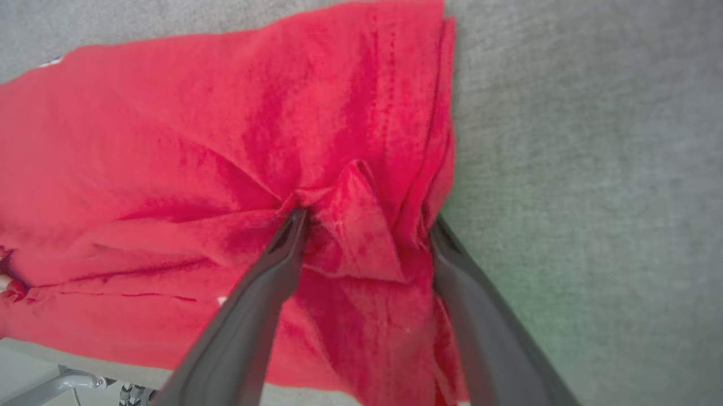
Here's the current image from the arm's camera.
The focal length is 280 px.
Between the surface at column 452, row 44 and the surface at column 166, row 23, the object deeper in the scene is the surface at column 166, row 23.
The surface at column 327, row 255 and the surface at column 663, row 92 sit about 10.7 centimetres from each other.
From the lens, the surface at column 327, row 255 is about 9.8 centimetres away.
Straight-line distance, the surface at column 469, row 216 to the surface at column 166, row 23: 13.4 centimetres.
